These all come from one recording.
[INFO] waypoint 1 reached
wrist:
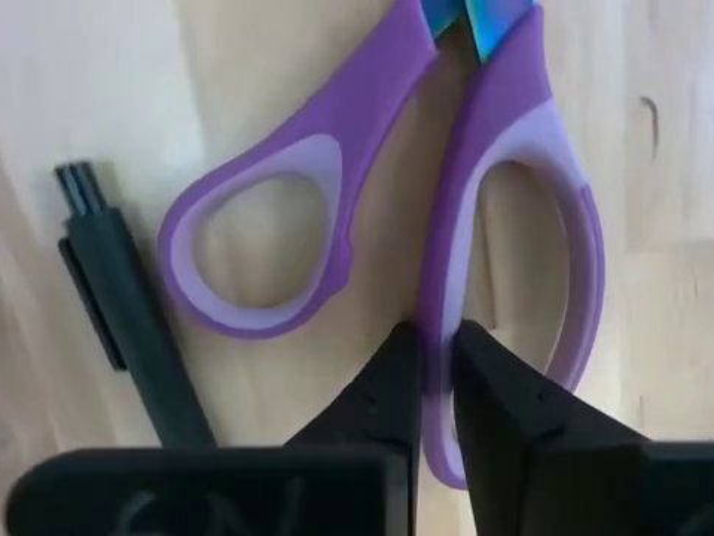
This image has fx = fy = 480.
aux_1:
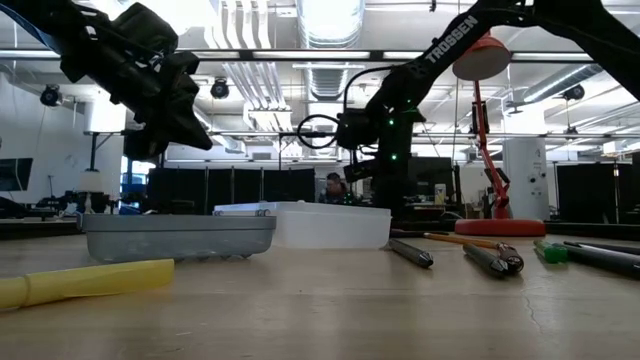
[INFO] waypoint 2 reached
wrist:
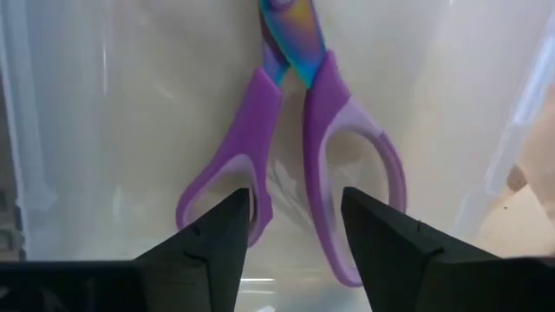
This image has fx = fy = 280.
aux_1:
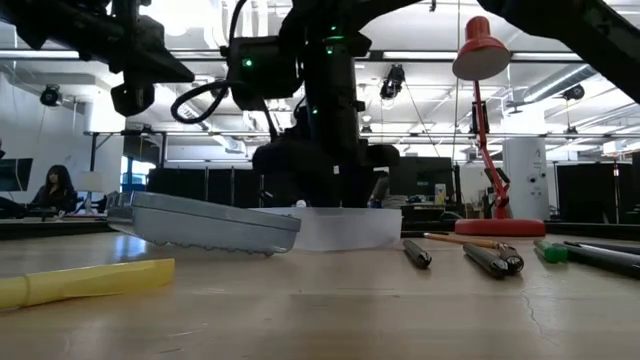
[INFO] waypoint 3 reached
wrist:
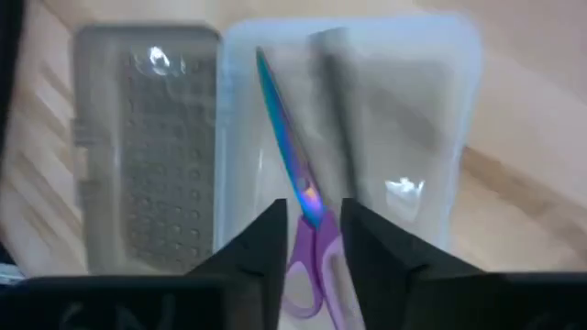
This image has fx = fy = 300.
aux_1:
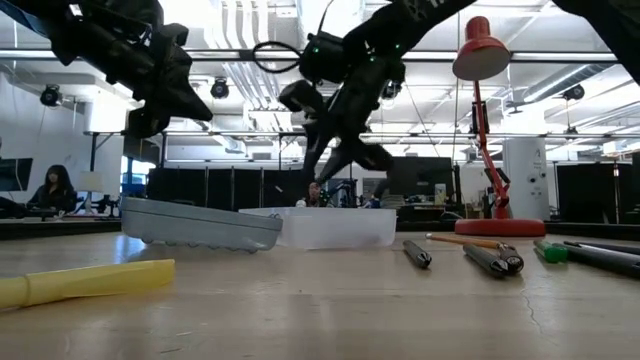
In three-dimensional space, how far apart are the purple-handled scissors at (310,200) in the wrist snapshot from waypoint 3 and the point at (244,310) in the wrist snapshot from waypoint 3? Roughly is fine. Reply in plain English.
Around 148 millimetres.
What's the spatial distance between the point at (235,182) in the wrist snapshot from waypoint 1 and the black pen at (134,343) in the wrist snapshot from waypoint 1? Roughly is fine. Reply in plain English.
Looks like 33 millimetres.
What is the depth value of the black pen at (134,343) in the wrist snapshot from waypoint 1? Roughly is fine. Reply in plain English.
89 millimetres.
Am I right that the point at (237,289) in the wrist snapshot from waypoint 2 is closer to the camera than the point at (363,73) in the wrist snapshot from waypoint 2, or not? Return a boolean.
true
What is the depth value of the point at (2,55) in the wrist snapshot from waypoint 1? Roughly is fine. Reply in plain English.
About 79 millimetres from the camera.
